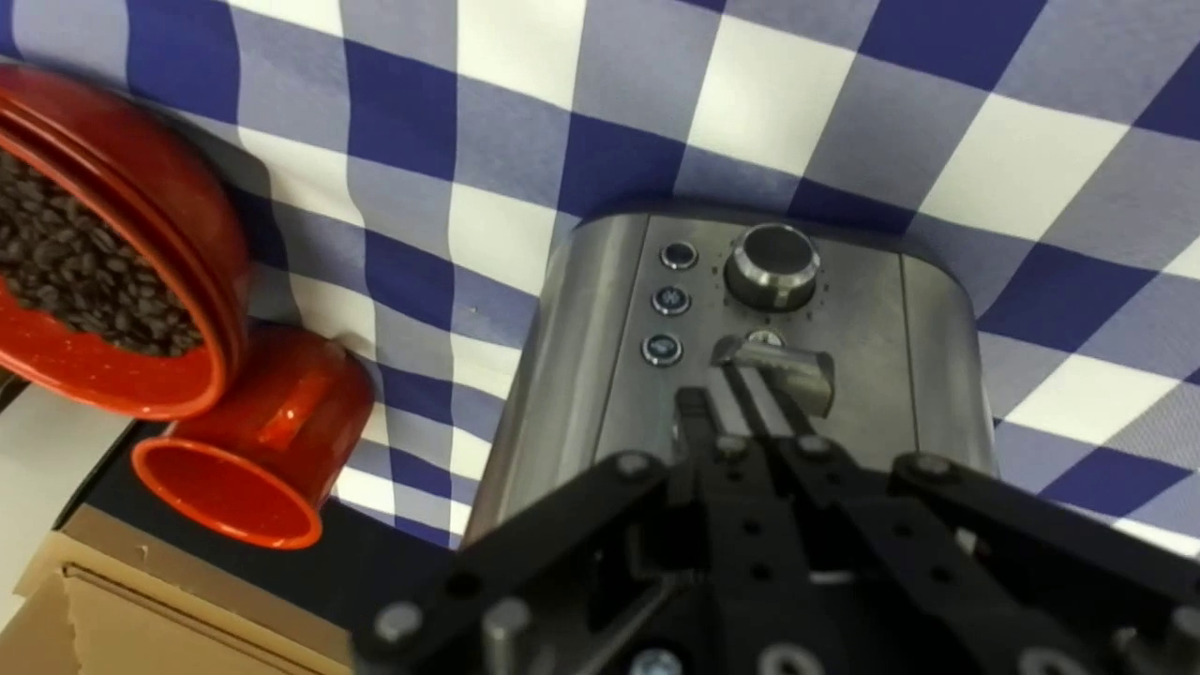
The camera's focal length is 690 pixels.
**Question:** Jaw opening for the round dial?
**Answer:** 2.7 cm

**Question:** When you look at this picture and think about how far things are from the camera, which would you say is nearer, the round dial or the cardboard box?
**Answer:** the round dial

